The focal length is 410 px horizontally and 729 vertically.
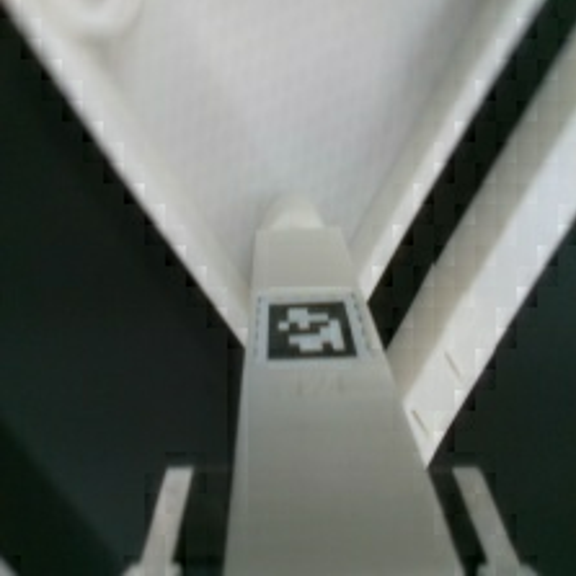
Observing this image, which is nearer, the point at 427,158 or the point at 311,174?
the point at 427,158

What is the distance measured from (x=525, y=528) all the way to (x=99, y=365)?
0.745 ft

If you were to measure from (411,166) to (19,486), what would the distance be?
0.197 m

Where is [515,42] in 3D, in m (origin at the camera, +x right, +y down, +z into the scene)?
(0.103, -0.062, 0.183)

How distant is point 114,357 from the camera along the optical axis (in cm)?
18.9

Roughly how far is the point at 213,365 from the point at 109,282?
0.165 feet

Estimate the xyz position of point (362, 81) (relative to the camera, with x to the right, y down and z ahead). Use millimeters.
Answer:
(33, -51, 179)

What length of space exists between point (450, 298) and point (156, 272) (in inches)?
5.15

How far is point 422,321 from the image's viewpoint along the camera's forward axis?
0.187 m

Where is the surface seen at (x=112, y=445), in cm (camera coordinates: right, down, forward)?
(-8.3, 4.2, 19.5)

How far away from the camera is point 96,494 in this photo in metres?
0.198

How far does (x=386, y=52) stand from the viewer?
7.02 inches

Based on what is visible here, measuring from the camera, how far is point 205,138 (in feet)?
0.582

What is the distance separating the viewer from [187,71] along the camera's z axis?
17.2 cm

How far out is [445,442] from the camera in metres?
0.212

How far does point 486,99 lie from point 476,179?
21 millimetres

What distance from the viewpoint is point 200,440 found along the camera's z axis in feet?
0.653

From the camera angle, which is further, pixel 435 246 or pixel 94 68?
pixel 435 246

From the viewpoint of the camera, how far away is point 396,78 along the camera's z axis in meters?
0.180

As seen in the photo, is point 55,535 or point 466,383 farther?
point 55,535

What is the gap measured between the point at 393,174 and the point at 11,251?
0.169 meters
